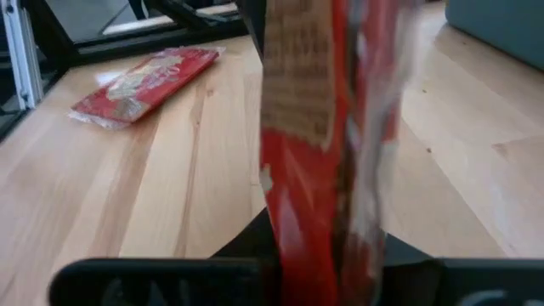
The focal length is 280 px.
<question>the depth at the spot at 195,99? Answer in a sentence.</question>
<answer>The distance from the camera to the spot at 195,99 comes out to 31.0cm.</answer>
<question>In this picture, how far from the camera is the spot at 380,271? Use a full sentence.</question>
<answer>The picture puts the spot at 380,271 at a depth of 5.4cm.</answer>
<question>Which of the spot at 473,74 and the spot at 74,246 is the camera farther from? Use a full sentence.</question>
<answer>Between the spot at 74,246 and the spot at 473,74, the one that lies farther from the camera is the spot at 473,74.</answer>
